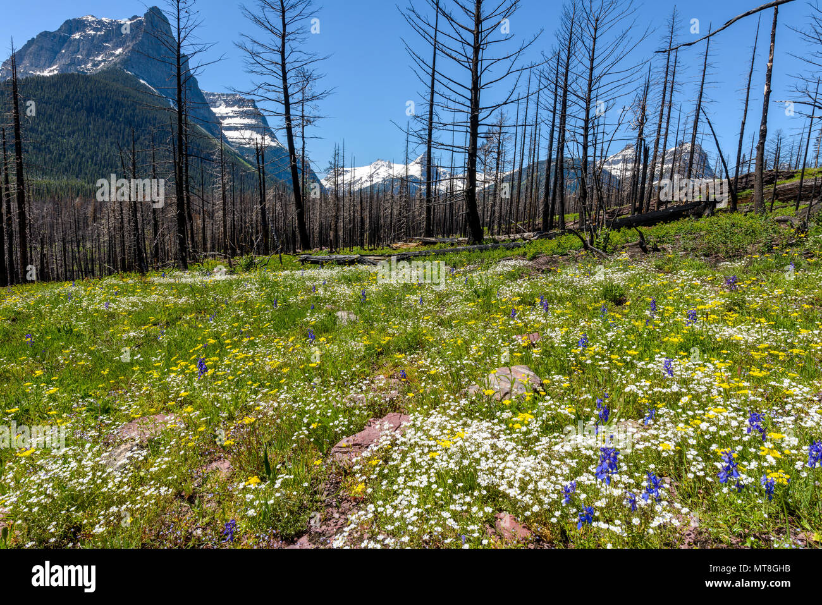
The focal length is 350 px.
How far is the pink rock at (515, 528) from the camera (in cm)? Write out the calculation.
Opposite edges: (496, 515), (528, 539)
True size ≈ 27.9 cm
Size in the image = sqrt((528 - 496)^2 + (539 - 515)^2) = 40 px
Depth = focal length * true size / size in the image = 350 * 27.9 / 40 = 244.1 cm
